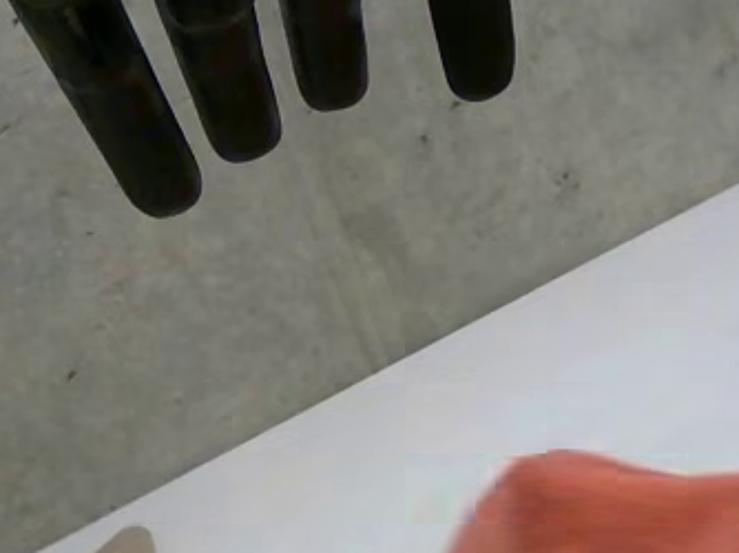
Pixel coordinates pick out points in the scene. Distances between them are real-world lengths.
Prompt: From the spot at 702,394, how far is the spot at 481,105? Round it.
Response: 35 cm.

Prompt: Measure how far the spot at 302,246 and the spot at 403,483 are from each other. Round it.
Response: 24 cm.

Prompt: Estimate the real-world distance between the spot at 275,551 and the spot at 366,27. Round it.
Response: 40 cm.

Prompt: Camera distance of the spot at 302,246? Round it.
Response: 67 cm.

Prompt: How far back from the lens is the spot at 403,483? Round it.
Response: 48 cm.

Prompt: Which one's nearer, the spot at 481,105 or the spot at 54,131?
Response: The spot at 54,131.

